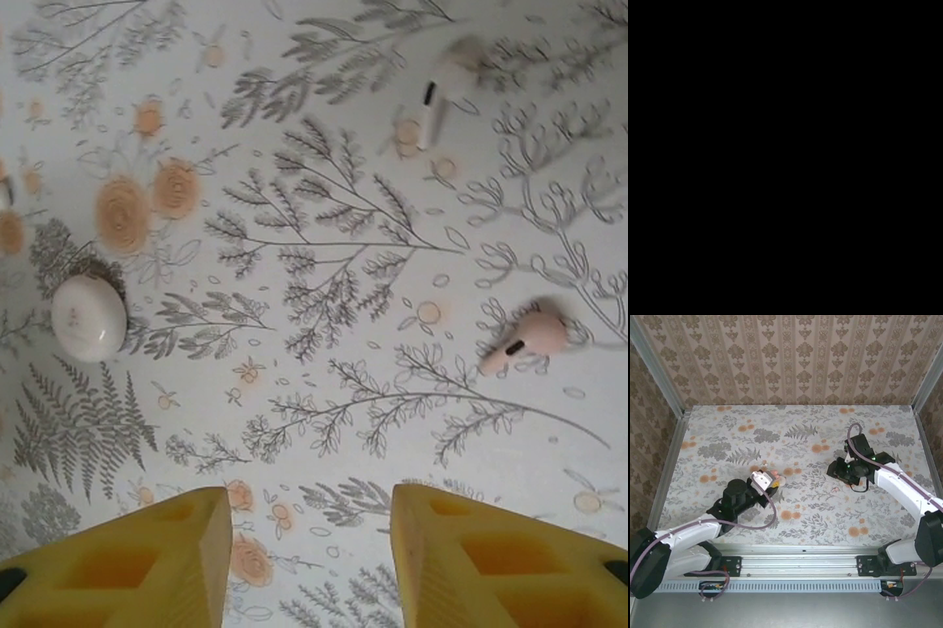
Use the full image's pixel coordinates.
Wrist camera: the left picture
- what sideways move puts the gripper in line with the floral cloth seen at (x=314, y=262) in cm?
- Right by 0.4 cm.
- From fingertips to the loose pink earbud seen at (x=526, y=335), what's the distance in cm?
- 12.0 cm.
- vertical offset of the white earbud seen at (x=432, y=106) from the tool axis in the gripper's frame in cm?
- Up by 6.2 cm.
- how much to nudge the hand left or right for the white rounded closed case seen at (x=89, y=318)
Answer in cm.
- Left by 11.5 cm.
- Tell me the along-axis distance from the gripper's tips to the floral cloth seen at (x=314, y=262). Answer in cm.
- 14.2 cm.
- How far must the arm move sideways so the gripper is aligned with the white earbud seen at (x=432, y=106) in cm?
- Right by 4.4 cm.
